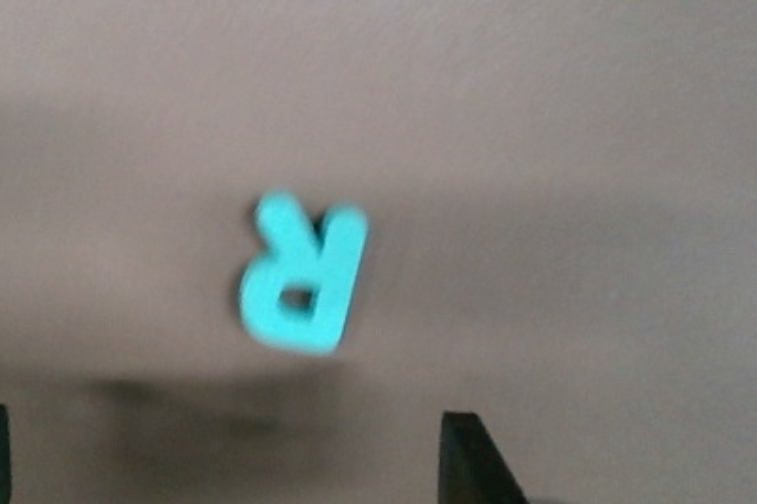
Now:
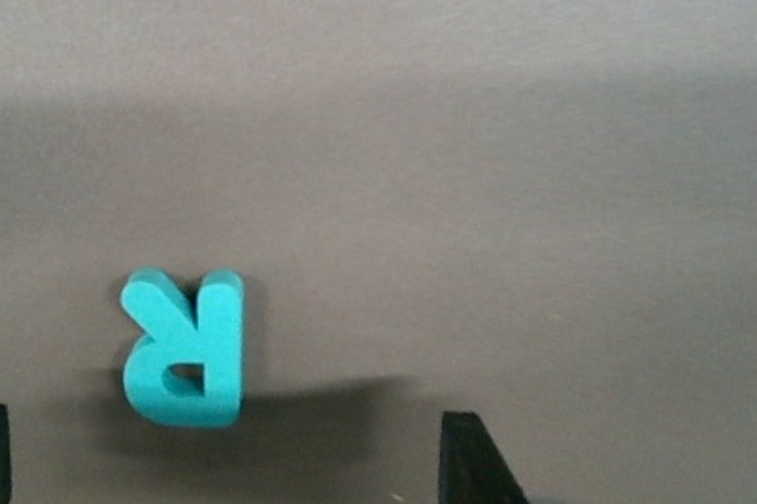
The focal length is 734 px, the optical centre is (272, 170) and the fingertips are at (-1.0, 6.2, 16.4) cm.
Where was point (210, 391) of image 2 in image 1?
[318, 316]
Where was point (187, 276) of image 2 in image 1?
[318, 204]
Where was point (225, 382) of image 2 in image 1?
[333, 309]
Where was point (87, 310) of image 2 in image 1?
[219, 224]
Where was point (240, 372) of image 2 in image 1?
[349, 302]
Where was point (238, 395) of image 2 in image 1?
[342, 324]
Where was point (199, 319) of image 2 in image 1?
[323, 247]
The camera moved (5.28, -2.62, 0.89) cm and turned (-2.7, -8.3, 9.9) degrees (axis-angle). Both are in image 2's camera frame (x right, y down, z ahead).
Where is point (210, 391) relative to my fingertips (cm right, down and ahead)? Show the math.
In image 1: (318, 316)
Lens distortion: small
Without the rotation = (318, 316) rotated by (2.7, 8.3, -9.9) degrees = (447, 264)
Shift in x = 447 - 210 = 237 px
Pixels from centre = 447 - 272 = 175 px
Depth = (focal length × move right - pixels from centre × move ahead) / shift = (734 × 5.28 - 175 × 0.89) / 237 = (3875.52 - 155.75) / 237 = 3719.77 / 237 = 15.7 cm
Right of the camera = (x - centre x) × depth / focal length = (210 - 272) × 15.7 / 734 = -1.3 cm
Down from the camera = (y - centre y) × depth / focal length = (391 - 170) × 15.7 / 734 = 4.7 cm
From the fingertips = (right, down, depth) - fingertips = (-1.3, 4.7, 15.7) - (-1.0, 6.2, 16.4) = (-0.3, -1.5, -0.7) cm
If I closed now, would that point be between the fingertips? maybe
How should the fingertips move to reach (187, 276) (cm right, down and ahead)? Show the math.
In image 1: (318, 204)
Lens distortion: small
Without the rotation = (318, 204) rotated by (2.7, 8.3, -9.9) degrees = (428, 152)
Shift in x = 428 - 187 = 241 px
Pixels from centre = 428 - 272 = 156 px
Depth = (focal length × move right - pixels from centre × move ahead) / shift = (734 × 5.28 - 156 × 0.89) / 241 = (3875.52 - 138.84) / 241 = 3736.68 / 241 = 15.5 cm
Right of the camera = (x - centre x) × depth / focal length = (187 - 272) × 15.5 / 734 = -1.8 cm
Down from the camera = (y - centre y) × depth / focal length = (276 - 170) × 15.5 / 734 = 2.2 cm
From the fingertips = (right, down, depth) - fingertips = (-1.8, 2.2, 15.5) - (-1.0, 6.2, 16.4) = (-0.8, -4.0, -0.9) cm
If I closed now, would that point be between the fingertips? no
